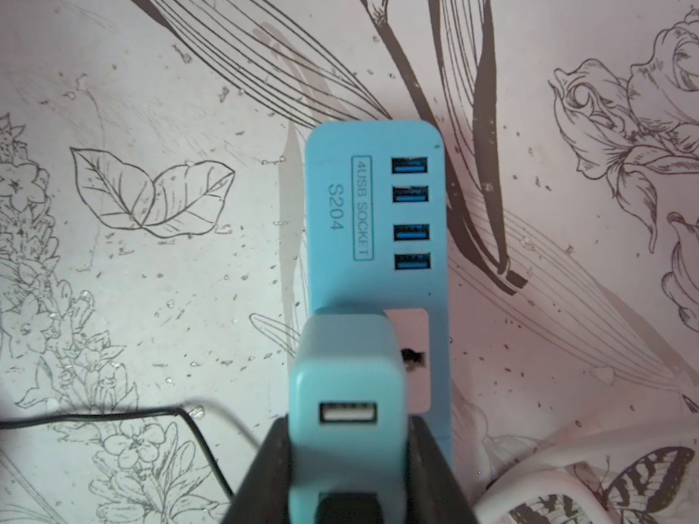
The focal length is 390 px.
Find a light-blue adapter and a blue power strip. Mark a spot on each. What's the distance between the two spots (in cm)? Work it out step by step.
Light-blue adapter: at (378, 323), depth ≈ 10.8 cm
Blue power strip: at (374, 181), depth ≈ 13.4 cm
Gap in the image plane ≈ 3.9 cm
Depth gap = 13.4 − 10.8 = 2.6 cm
Total distance = √(gap in the image plane² + depth gap²) = √(3.9² + 2.6²) = 4.7 cm
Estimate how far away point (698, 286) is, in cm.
17.2
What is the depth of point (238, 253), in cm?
16.2
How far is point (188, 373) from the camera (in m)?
0.16
